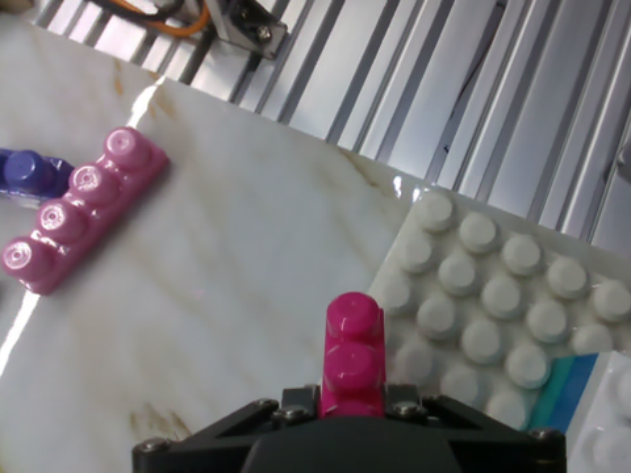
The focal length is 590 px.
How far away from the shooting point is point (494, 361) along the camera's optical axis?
1.203 ft

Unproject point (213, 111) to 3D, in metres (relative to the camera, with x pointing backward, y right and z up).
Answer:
(-0.448, -0.075, 0.093)

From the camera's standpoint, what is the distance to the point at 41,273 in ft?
1.31

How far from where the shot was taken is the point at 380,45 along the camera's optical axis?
0.46m

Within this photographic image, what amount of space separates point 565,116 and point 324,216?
20.1cm

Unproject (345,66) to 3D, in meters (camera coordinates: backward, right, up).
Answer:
(-0.456, 0.023, 0.131)

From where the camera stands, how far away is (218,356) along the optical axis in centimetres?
40.8

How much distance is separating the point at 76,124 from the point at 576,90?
14.81 inches

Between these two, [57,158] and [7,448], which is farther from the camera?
[57,158]

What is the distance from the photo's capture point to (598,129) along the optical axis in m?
0.44

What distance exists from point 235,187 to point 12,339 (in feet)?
0.59

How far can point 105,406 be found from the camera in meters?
0.40

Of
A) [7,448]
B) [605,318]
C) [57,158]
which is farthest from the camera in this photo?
[57,158]

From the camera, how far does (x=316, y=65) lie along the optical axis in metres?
0.46

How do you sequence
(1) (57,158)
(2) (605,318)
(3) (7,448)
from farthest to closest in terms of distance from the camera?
(1) (57,158) → (3) (7,448) → (2) (605,318)

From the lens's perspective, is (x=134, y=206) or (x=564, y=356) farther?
(x=134, y=206)

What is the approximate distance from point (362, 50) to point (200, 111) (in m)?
0.13

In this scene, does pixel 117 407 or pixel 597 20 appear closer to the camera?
pixel 117 407

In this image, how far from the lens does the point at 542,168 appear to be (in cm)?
43.3

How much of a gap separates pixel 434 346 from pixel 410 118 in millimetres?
175

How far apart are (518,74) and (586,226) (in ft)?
0.42

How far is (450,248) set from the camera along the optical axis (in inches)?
15.17

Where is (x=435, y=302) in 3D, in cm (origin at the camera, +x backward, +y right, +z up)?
(-37.0, 7.6, -4.2)
